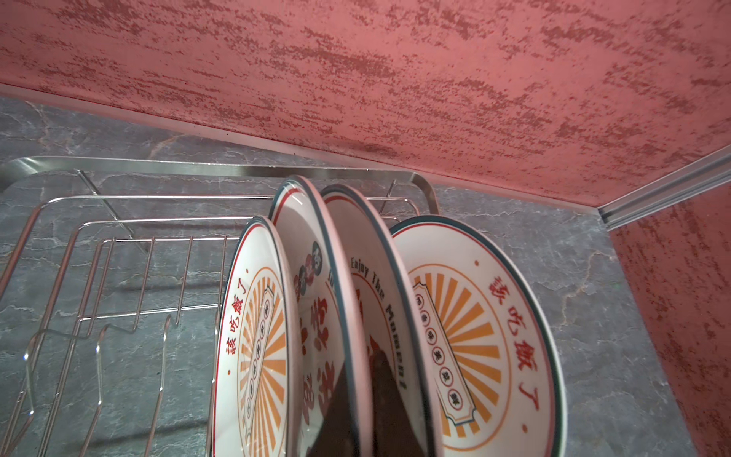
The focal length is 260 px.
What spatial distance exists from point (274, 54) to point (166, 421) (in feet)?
1.07

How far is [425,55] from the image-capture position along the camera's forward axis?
257mm

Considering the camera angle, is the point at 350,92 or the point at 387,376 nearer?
the point at 387,376

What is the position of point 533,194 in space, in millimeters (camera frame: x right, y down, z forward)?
(309, -47, 460)

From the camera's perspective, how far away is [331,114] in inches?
12.91

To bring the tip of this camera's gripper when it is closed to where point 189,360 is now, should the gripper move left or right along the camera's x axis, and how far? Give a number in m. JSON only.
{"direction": "left", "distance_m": 0.154}

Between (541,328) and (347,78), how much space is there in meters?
0.27

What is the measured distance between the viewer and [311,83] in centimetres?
29.0

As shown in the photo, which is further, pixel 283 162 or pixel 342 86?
pixel 283 162

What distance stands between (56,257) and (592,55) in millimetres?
544

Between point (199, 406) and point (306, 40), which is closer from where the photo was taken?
point (199, 406)

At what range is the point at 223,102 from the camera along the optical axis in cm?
32.0

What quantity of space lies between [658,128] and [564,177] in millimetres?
112

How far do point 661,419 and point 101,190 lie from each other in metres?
0.71

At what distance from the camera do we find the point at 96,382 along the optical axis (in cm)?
21.0

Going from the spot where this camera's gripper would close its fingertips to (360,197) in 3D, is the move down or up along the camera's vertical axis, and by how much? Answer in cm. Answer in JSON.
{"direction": "up", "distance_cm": 6.0}

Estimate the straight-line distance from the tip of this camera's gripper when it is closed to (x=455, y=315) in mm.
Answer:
107

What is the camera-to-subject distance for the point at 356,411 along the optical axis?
0.205 feet

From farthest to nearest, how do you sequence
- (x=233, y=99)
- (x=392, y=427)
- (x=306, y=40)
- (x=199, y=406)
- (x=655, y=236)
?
1. (x=655, y=236)
2. (x=233, y=99)
3. (x=306, y=40)
4. (x=199, y=406)
5. (x=392, y=427)

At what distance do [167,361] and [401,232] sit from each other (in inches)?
9.19

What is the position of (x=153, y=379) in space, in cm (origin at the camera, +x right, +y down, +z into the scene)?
(-17.8, 12.7, 22.0)

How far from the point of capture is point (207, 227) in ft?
0.93

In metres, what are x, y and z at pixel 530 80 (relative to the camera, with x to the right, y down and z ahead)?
(0.182, -0.142, 0.276)

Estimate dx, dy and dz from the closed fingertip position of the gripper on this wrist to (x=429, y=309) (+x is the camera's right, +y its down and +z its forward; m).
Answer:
(0.051, 0.009, 0.093)

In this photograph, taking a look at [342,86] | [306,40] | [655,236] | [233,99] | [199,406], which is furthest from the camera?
[655,236]

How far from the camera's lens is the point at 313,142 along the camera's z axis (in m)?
0.37

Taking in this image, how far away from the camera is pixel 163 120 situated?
323 millimetres
